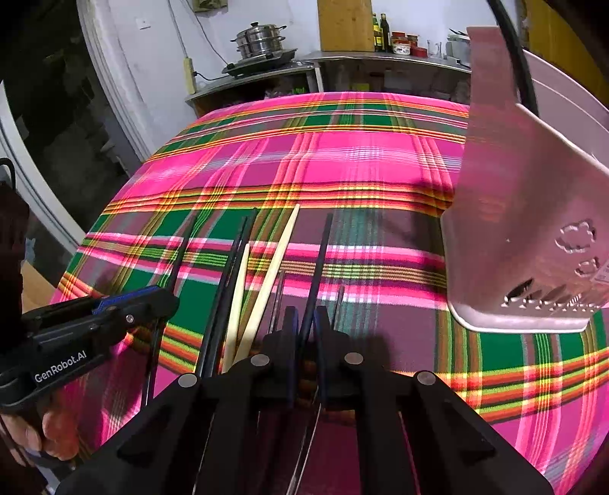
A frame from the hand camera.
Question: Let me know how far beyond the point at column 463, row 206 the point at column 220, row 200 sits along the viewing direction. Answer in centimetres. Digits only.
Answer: 9.4

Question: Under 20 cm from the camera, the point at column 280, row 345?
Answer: yes

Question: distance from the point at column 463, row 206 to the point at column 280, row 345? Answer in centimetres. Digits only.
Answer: 13.1

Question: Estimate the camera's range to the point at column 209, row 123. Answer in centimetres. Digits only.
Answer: 40.6

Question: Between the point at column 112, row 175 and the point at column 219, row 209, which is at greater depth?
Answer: point at column 112, row 175

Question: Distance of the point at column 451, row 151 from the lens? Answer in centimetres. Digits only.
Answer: 20.2

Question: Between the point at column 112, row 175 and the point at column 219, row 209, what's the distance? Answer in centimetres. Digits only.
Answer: 303.2

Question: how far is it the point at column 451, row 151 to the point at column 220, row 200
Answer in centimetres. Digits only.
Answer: 25.2

